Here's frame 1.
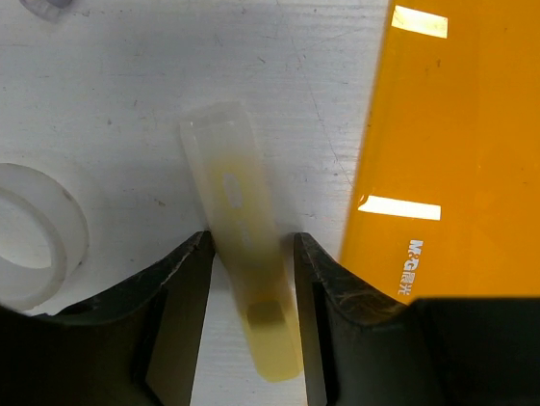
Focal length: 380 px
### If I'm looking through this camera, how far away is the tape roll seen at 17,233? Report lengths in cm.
14.5 cm

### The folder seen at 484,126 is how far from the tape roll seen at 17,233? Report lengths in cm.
18.0 cm

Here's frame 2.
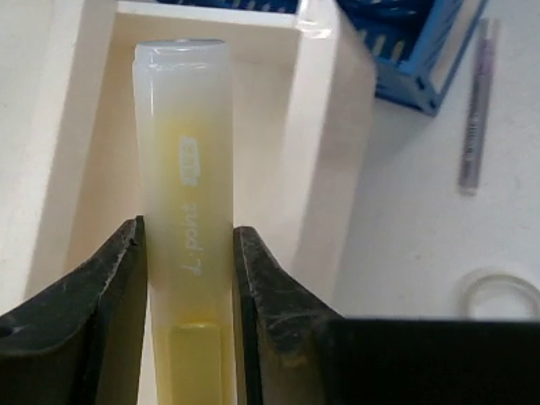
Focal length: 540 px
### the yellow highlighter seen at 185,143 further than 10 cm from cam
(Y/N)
Y

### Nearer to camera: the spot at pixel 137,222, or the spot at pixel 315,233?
the spot at pixel 137,222

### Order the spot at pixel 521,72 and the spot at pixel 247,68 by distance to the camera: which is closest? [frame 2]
the spot at pixel 247,68

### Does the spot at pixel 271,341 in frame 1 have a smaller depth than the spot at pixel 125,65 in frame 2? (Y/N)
Y

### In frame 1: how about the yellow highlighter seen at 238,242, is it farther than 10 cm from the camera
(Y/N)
Y

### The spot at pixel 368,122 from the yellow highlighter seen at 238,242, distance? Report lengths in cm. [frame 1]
6.4 cm

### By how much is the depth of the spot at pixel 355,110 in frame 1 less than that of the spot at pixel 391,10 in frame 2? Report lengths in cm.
21.4 cm

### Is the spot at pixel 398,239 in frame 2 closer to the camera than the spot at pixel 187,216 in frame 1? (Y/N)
N

